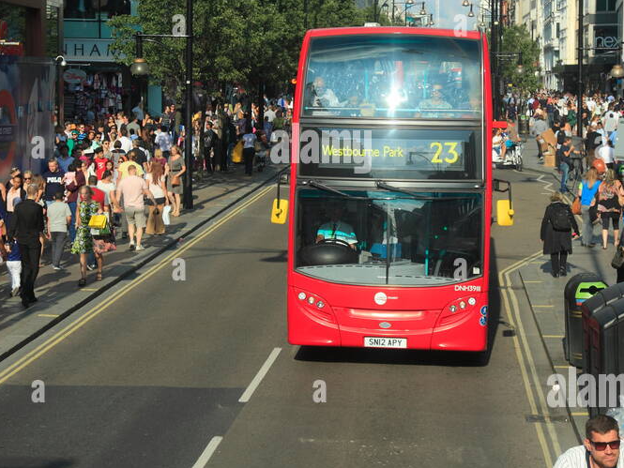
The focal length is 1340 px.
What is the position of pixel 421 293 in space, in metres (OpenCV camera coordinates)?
(1.35, 0.73, 16.49)

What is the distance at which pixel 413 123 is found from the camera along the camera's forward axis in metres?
16.6

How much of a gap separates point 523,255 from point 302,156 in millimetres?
12617

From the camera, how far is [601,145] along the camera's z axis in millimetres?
39538

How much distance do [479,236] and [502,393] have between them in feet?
6.57

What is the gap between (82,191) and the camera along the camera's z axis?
22.9 meters

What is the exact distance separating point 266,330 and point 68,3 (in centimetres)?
5332

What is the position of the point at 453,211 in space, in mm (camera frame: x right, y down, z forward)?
(1760, -280, 16629)

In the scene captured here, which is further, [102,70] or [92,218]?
[102,70]

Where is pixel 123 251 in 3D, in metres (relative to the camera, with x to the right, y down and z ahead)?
(-3.94, 0.37, 28.02)

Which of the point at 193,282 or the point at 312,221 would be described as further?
the point at 193,282

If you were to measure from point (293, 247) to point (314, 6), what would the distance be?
59.6m

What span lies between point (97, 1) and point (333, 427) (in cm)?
5862

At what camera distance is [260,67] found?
5165 centimetres

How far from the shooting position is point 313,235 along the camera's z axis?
17.0 m

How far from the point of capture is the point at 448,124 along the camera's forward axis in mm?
16564

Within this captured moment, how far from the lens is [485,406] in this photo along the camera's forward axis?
15094 millimetres

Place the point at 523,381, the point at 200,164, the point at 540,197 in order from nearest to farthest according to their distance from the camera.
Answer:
the point at 523,381
the point at 540,197
the point at 200,164

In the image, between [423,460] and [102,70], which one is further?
[102,70]

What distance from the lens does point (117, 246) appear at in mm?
29051

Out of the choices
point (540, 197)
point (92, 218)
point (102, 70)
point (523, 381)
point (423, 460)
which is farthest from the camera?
point (102, 70)

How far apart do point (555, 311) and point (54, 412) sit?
9333 millimetres

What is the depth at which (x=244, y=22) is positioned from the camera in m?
46.7
